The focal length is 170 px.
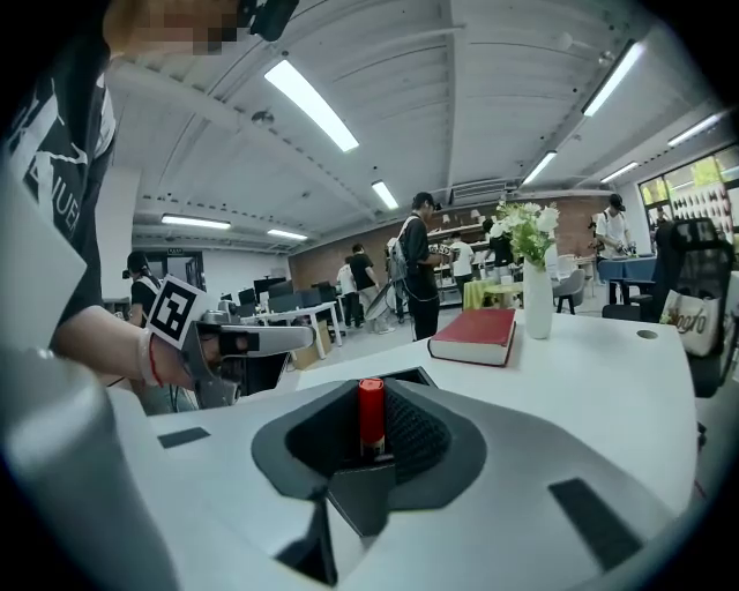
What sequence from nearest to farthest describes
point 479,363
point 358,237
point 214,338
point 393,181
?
point 214,338 < point 479,363 < point 393,181 < point 358,237

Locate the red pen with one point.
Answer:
(370, 418)

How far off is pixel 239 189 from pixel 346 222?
2.847 m

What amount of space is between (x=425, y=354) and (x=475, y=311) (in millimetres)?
261

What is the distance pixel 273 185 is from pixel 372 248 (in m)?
2.846

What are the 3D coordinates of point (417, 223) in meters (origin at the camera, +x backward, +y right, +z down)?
(-1.328, 0.384, -0.571)

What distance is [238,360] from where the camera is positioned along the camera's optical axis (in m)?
0.168

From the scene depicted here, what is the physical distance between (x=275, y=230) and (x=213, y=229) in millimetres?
1529

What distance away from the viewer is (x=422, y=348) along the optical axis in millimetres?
479

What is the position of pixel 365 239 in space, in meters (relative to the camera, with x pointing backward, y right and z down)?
(-4.686, -0.117, -1.505)

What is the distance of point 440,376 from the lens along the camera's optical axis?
1.054 ft

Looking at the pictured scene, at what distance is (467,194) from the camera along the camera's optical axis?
11.289 feet

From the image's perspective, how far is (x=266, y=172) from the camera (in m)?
2.119

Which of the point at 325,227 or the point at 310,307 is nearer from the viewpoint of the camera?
the point at 310,307

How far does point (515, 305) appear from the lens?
247.0 centimetres

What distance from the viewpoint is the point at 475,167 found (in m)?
2.698

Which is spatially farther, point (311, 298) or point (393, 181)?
point (393, 181)

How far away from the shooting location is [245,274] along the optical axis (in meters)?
4.647
